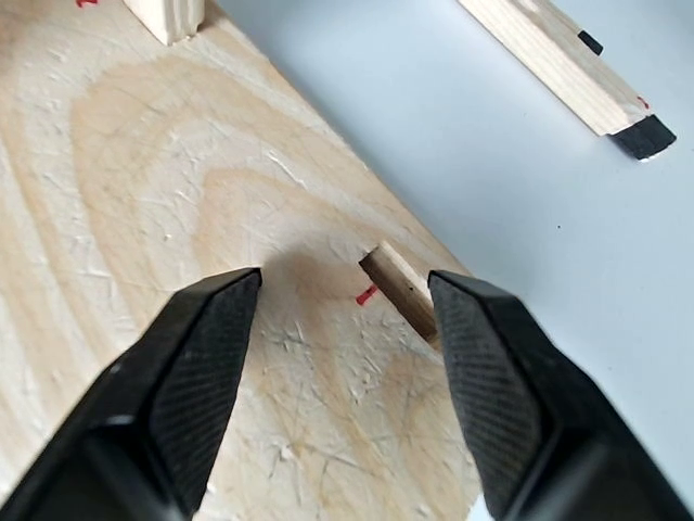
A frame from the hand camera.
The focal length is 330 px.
quick check: the surface at [442, 291] or the surface at [137, 143] closer to cam?
A) the surface at [137, 143] B) the surface at [442, 291]
B
What's the distance from my viewpoint to the surface at [146, 256]?
A) 0.059 m B) 0.103 m
B
Please report the distance between the lens and the seat board at [164, 194].
A) 0.038 m B) 0.065 m C) 0.186 m D) 0.110 m
D
I'd like the distance from the camera to the surface at [154, 149].
A) 0.168 m B) 0.113 m
B
Under 0.07 m from the camera, the surface at [296, 252]?
A) No B) Yes
A
